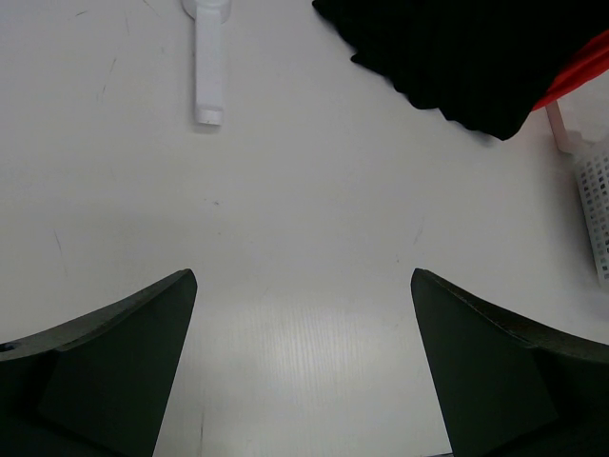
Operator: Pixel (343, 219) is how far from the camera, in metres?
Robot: Pixel (343, 219) sits about 0.43 metres away.
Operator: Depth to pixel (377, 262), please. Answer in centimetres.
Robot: 42 centimetres from the camera.
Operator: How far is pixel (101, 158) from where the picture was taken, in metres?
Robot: Maybe 0.38 metres.
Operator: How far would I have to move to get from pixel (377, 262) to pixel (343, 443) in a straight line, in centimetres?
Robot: They're about 19 centimetres apart.
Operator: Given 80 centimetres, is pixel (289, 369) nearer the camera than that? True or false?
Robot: True
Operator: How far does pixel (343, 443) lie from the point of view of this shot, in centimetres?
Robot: It's roughly 36 centimetres from the lens.
